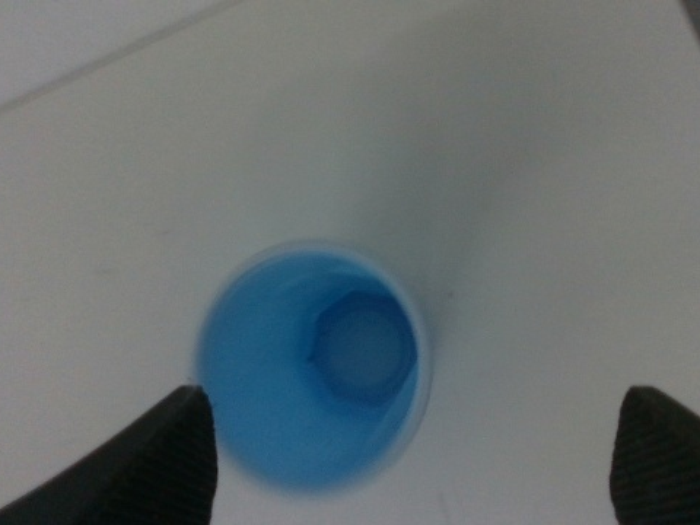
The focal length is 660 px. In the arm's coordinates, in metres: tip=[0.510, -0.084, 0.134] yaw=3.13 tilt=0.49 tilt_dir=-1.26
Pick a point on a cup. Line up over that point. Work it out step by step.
Cup: pixel (312, 366)
Spot straight below the gripper: (453, 391)
Offset right in the image ≈ -0.055 m
Offset up in the image ≈ 0.008 m
Image right, in the arm's axes = (cos(yaw), sin(yaw)) = (cos(3.13), sin(3.13)) = (-1.000, 0.012)
Image up, in the arm's axes = (-sin(yaw), cos(yaw)) = (-0.012, -1.000)
Move = offset right × image right + offset up × image up = -0.055 × (-1.000, 0.012) + 0.008 × (-0.012, -1.000) = (0.055, -0.009) m
Target = tip + move = (0.510, -0.084) + (0.055, -0.009) = (0.565, -0.093) m
Distance to move = √(0.055² + (-0.009)²) = 0.056 m
Lined up to begin with (within 0.02 m)? 0.056 ≥ 0.02, so no
